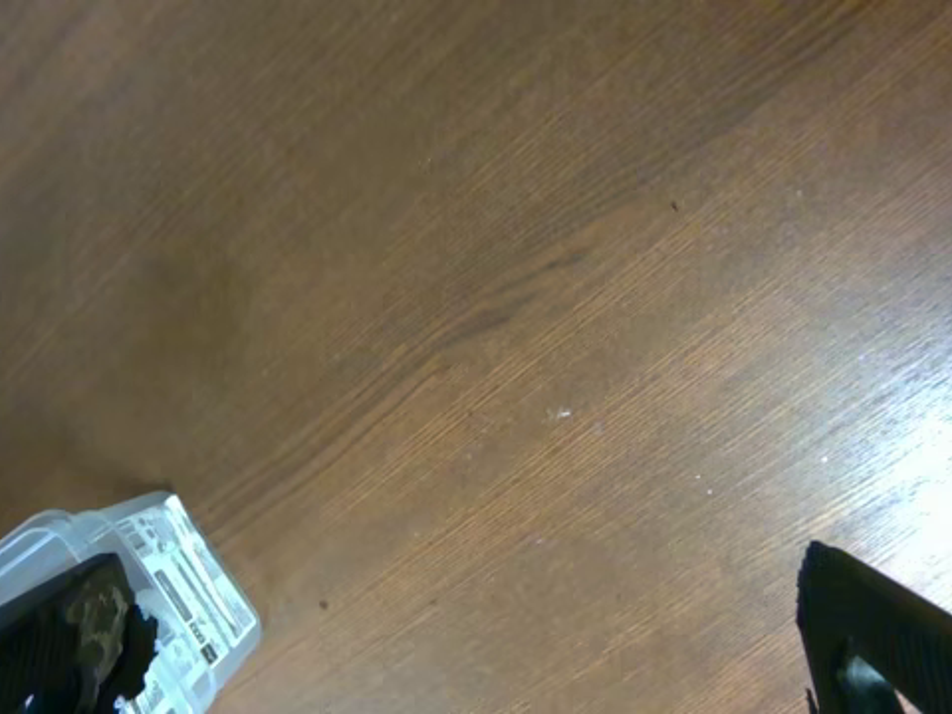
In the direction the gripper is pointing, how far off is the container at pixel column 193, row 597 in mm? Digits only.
187
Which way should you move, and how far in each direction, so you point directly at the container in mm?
left by 134, down by 191
